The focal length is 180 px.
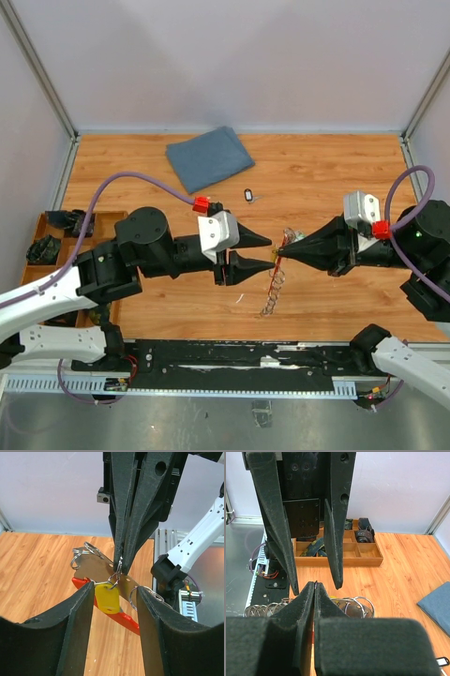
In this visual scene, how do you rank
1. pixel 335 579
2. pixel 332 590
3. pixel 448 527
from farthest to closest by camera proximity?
1. pixel 448 527
2. pixel 332 590
3. pixel 335 579

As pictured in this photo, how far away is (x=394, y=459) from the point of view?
73.3cm

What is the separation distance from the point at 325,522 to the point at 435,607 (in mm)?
606

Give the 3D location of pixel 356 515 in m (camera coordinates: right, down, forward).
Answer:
(0.087, -0.238, 0.902)

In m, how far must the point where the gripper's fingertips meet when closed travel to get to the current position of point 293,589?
0.02

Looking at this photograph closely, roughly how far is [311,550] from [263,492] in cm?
55.6

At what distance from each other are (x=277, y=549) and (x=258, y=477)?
0.08m

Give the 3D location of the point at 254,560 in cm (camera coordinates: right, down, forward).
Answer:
(-32.1, -1.5, 67.1)

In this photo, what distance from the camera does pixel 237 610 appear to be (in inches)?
20.86

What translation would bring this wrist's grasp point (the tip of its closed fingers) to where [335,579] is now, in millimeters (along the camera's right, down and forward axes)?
(16, -4, 24)

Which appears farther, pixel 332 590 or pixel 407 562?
pixel 407 562

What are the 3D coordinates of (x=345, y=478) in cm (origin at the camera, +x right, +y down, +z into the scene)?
(0.6, -7.3, 15.5)

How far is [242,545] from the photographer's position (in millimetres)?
709

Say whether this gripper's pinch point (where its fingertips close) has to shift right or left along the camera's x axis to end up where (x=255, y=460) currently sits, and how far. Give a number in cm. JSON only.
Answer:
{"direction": "left", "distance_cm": 4.2}

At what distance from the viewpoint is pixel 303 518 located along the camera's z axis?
0.19m

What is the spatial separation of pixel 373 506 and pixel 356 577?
1.249 feet

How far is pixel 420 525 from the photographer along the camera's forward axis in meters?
1.00

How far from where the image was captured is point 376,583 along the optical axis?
0.70 m

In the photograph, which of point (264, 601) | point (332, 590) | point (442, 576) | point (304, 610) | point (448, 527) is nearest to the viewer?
point (304, 610)

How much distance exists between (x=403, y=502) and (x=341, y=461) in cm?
81.9

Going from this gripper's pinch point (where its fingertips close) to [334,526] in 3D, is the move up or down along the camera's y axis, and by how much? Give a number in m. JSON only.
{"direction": "up", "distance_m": 0.052}

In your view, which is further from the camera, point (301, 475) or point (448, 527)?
point (448, 527)

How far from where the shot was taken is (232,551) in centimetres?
67.8

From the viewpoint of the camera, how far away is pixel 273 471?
0.13m

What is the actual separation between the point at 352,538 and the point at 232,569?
1.638 ft

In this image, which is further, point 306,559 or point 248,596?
point 306,559

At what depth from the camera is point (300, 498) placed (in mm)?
174
